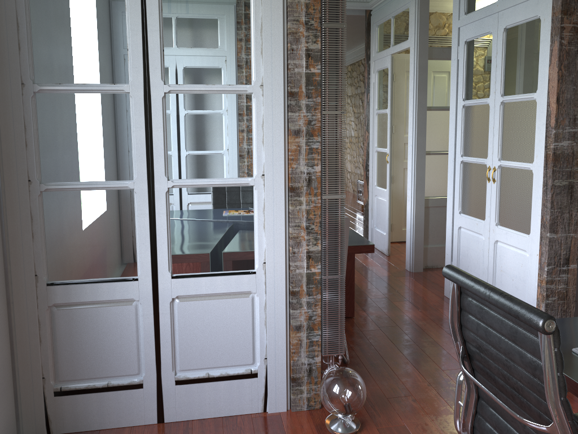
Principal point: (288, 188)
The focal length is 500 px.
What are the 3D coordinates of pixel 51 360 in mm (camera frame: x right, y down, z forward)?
(-1096, 792, 2307)

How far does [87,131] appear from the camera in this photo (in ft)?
7.30

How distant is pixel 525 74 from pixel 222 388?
8.45 ft

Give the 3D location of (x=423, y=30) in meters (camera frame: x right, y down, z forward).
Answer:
(1.25, -1.48, 4.65)

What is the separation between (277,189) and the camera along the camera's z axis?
2.38m

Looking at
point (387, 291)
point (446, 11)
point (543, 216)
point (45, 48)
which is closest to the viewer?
point (45, 48)

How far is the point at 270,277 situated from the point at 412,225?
9.09 feet

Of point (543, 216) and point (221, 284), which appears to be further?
point (543, 216)

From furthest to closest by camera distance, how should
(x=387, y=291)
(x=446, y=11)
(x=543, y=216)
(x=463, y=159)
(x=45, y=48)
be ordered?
(x=446, y=11), (x=387, y=291), (x=463, y=159), (x=543, y=216), (x=45, y=48)

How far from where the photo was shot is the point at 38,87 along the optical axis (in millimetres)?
2154

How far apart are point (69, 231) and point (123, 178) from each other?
0.34m

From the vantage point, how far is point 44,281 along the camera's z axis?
225cm

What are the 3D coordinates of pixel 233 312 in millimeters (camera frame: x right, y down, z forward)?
(-271, 599, 2433)

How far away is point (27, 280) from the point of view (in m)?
2.23

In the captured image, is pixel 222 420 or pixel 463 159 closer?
pixel 222 420

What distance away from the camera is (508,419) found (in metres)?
1.36

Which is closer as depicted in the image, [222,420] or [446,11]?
[222,420]

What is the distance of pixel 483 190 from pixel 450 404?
1.65 metres

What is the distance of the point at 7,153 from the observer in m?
2.15

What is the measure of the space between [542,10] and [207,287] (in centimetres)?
249

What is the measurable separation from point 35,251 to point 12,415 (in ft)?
2.45

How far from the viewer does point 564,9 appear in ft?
7.92

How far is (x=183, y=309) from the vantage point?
2.39 metres
